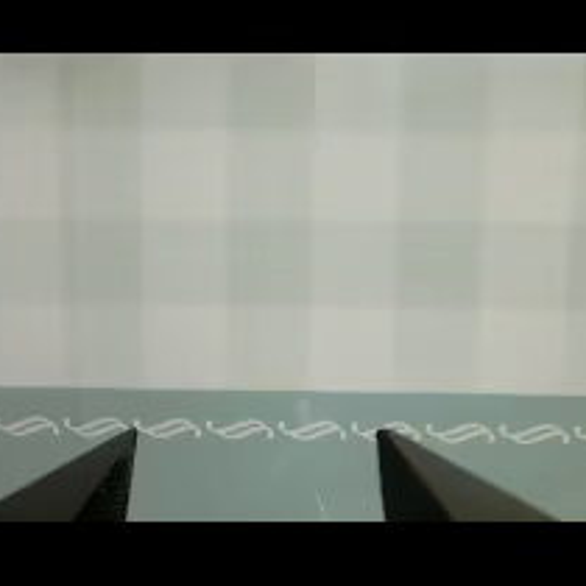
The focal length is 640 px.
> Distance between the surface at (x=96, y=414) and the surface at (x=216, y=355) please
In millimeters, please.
69 millimetres.
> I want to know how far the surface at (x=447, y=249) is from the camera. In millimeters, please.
321 millimetres.
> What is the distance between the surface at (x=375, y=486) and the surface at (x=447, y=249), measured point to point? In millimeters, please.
125 millimetres.
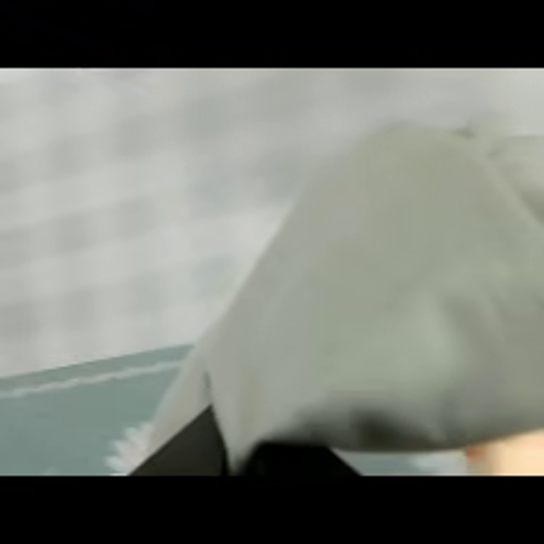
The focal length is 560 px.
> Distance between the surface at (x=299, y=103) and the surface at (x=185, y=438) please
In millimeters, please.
431 millimetres.
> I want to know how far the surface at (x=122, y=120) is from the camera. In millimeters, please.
582 millimetres.
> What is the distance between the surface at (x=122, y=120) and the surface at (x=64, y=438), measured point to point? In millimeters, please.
356 millimetres.
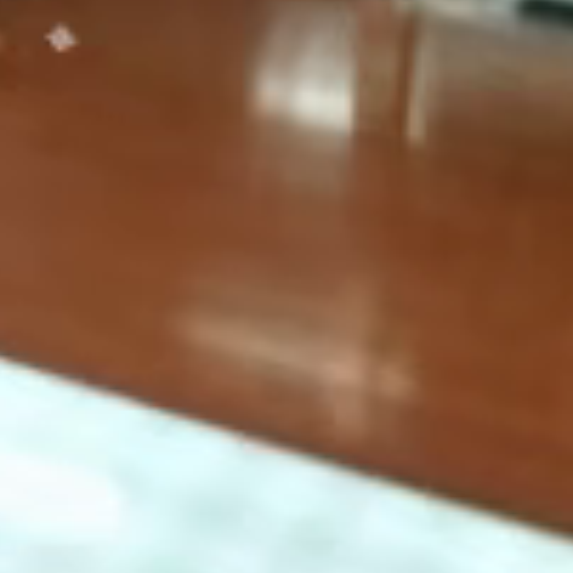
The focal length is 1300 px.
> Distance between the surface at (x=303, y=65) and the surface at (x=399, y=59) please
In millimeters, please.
101 millimetres.
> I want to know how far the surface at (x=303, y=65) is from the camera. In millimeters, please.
1376 millimetres.
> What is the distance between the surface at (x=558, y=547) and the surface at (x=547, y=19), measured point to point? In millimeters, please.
730 millimetres.
